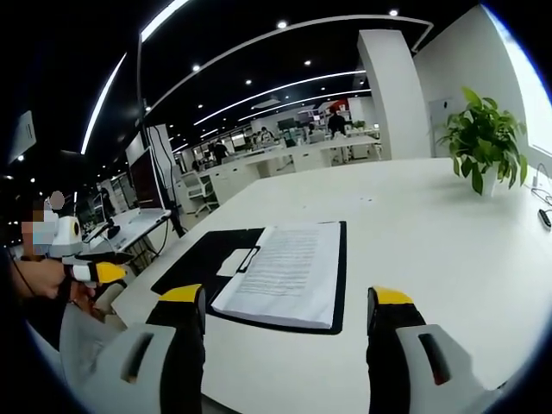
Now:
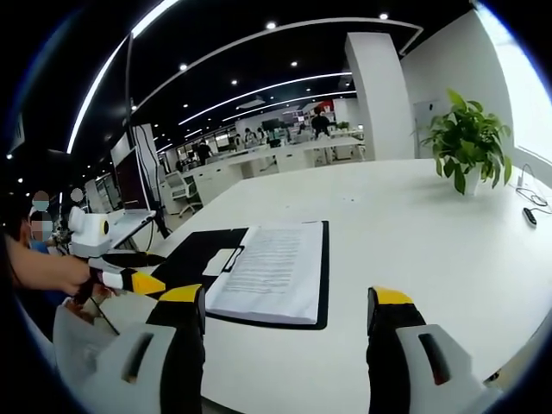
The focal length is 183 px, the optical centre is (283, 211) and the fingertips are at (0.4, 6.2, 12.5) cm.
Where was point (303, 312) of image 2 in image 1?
[318, 316]
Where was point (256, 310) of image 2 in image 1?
[270, 312]
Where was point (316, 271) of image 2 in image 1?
[332, 273]
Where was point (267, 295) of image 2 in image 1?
[282, 297]
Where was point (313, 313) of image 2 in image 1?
[328, 317]
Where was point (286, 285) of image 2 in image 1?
[302, 287]
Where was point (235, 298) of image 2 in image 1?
[249, 300]
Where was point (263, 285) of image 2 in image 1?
[278, 287]
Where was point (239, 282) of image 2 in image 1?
[254, 283]
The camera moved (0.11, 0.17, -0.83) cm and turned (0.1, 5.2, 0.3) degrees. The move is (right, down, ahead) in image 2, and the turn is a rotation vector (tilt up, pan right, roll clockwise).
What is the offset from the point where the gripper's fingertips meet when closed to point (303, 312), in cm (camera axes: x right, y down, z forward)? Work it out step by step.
Match in image 1: (318, 316)
Lens distortion: too large to triangulate
Depth ≈ 24.3 cm
Right of the camera ≈ 3.0 cm
Down from the camera ≈ 15.2 cm
From the fingertips = (right, down, depth) − fingertips = (3.0, 15.2, 24.3) − (0.4, 6.2, 12.5) = (2.6, 9.0, 11.8) cm
Between the fingers? no
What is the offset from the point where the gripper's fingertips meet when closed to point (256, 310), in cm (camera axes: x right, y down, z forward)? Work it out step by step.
Match in image 1: (270, 312)
Lens distortion: too large to triangulate
Depth ≈ 26.3 cm
Right of the camera ≈ -4.3 cm
Down from the camera ≈ 16.0 cm
From the fingertips = (right, down, depth) − fingertips = (-4.3, 16.0, 26.3) − (0.4, 6.2, 12.5) = (-4.7, 9.8, 13.8) cm
Between the fingers? no
